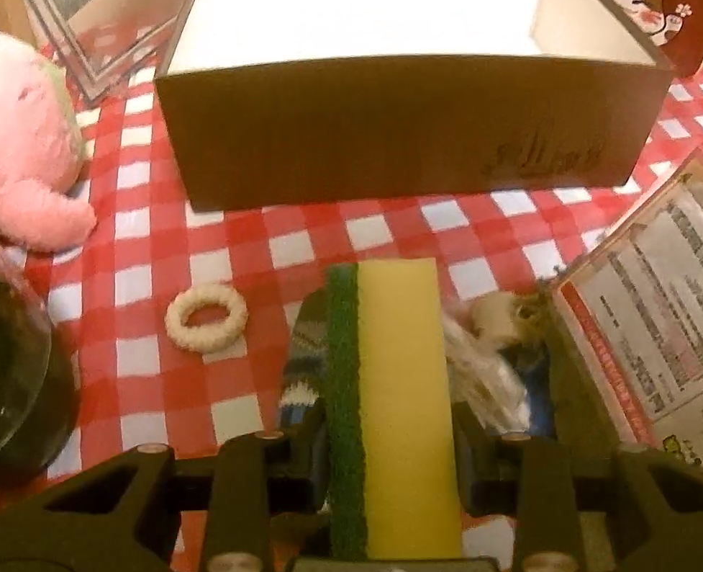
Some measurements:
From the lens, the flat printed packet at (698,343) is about nineteen centimetres away.
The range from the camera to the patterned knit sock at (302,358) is twenty-nine centimetres.
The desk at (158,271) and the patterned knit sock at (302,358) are thirteen centimetres apart.
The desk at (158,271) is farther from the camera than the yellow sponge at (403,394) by twenty-two centimetres.
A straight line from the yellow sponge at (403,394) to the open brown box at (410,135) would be twenty-four centimetres long.
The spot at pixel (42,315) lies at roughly twenty-six centimetres from the camera.
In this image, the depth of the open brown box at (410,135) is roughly thirty-three centimetres.
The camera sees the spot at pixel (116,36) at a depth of forty-six centimetres.
